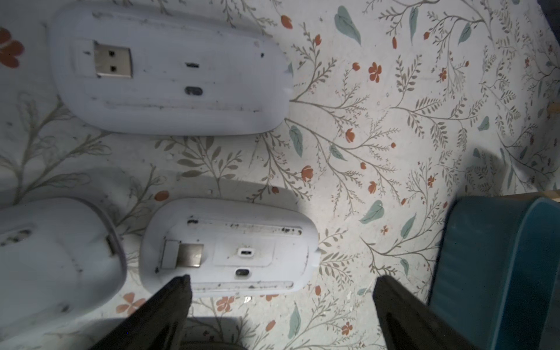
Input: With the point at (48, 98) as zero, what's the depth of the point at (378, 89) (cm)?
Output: It's 8.8 cm deeper.
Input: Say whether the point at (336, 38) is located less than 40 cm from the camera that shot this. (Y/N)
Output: Y
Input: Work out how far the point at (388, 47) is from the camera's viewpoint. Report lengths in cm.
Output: The camera is 18.3 cm from the point at (388, 47).
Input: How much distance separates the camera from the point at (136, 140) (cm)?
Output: Somewhere near 11.2 cm.
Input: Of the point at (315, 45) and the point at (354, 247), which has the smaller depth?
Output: The point at (315, 45) is in front.
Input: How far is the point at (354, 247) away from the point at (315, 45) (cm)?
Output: roughly 17.1 cm
